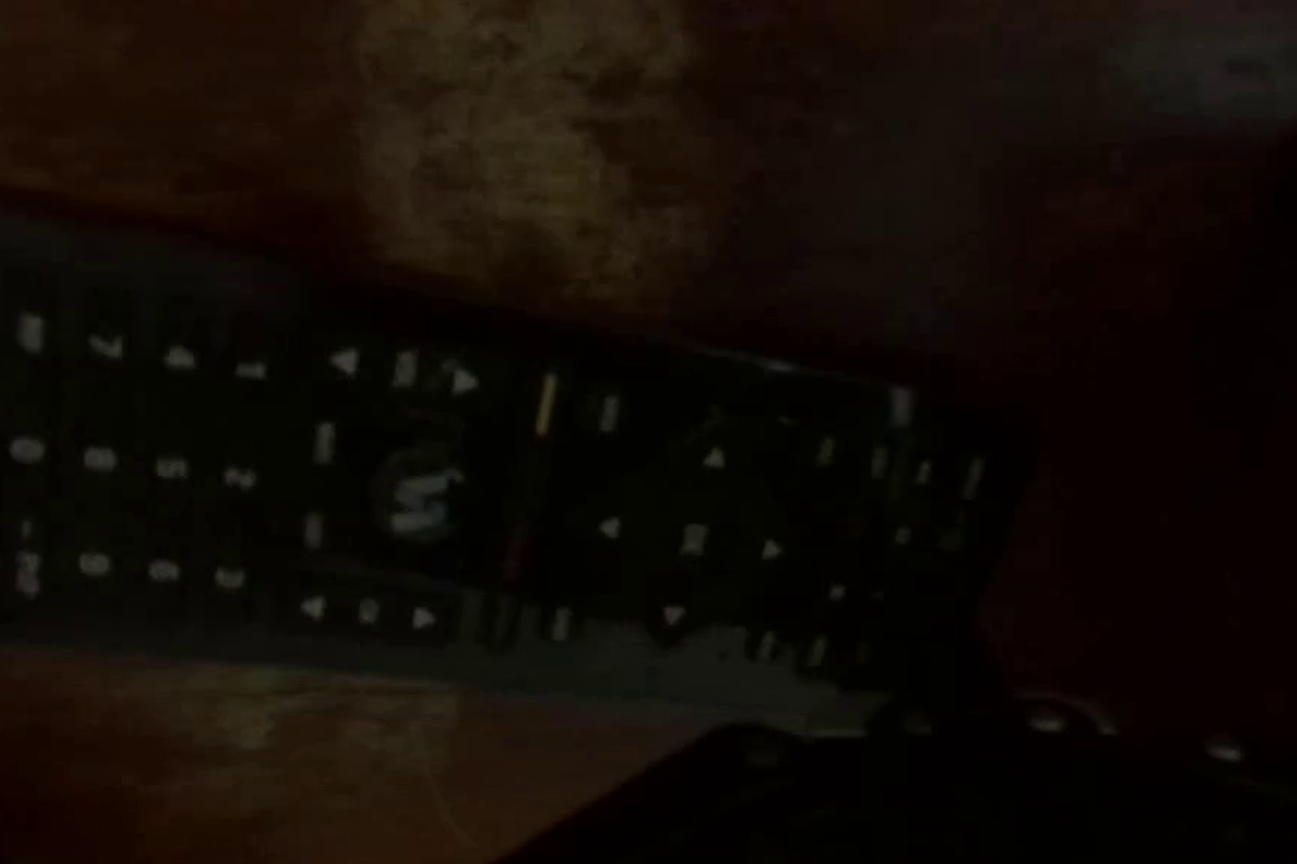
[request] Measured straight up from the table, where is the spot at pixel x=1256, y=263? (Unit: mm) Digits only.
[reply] 0
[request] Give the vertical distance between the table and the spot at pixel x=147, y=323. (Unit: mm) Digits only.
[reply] 28
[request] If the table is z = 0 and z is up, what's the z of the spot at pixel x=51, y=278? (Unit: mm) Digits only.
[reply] 28
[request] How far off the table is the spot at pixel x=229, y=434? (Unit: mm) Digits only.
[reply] 29
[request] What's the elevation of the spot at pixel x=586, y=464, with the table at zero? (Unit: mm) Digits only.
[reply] 20
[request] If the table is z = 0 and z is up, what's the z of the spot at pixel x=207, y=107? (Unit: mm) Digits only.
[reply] 0
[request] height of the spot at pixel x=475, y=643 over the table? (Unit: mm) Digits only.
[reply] 18
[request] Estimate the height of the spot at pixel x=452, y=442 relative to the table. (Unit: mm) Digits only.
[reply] 22
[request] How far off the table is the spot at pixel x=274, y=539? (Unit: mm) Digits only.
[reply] 28
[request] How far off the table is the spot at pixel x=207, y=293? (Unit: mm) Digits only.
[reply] 27
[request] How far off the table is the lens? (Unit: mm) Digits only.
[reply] 173
